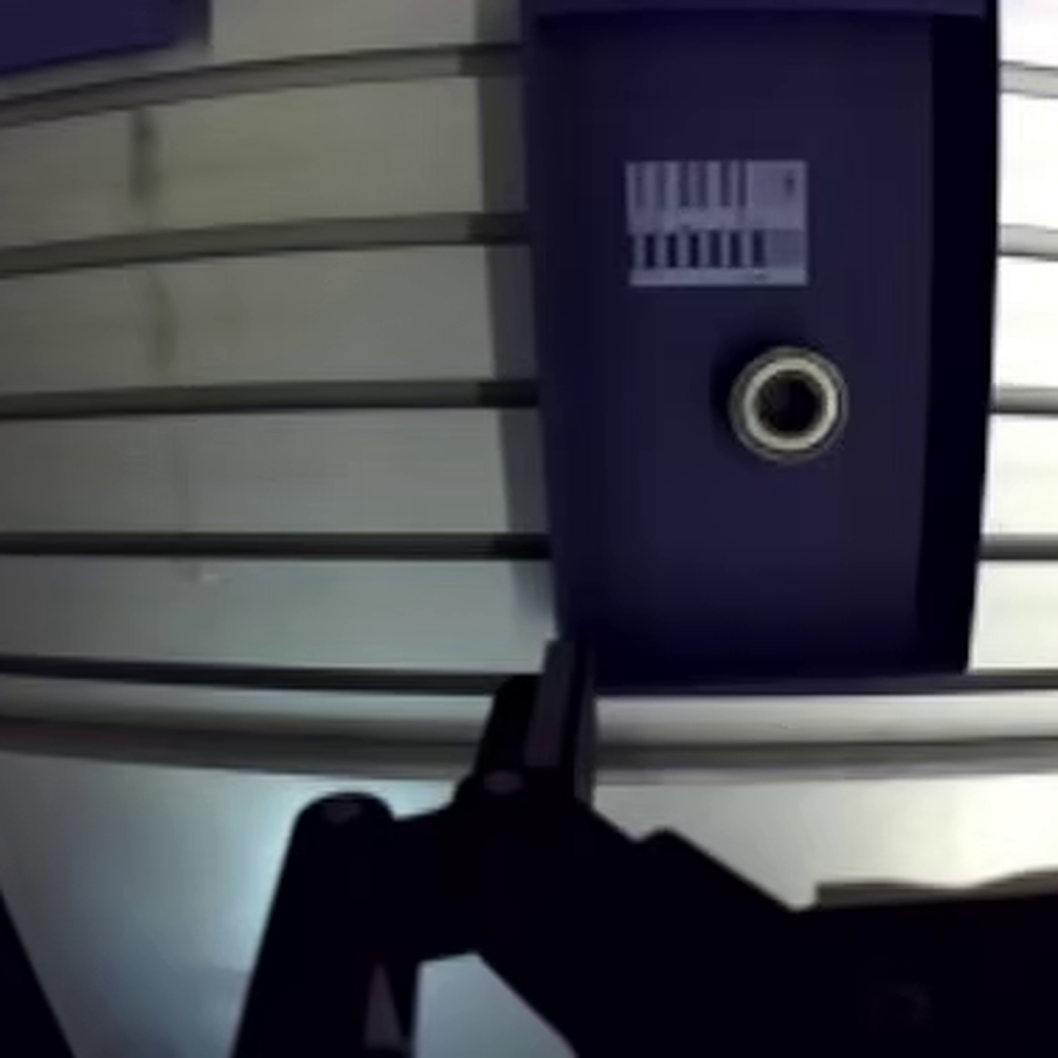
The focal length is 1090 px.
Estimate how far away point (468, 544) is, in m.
0.346
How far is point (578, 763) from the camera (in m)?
0.136
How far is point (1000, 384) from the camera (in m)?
0.321
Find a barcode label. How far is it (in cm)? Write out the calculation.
Position in the image: (716, 223)
Endpoints: (625, 225), (808, 221)
Apparent size = √((808 - 625)² + (225 - 221)²) = 183 px
Actual size ≈ 5.2 cm
Depth = focal length · actual size / apparent size = 1090 · 5.2 / 183 = 31.0 cm
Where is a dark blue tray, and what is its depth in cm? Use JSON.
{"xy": [634, 564], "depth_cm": 33.5}
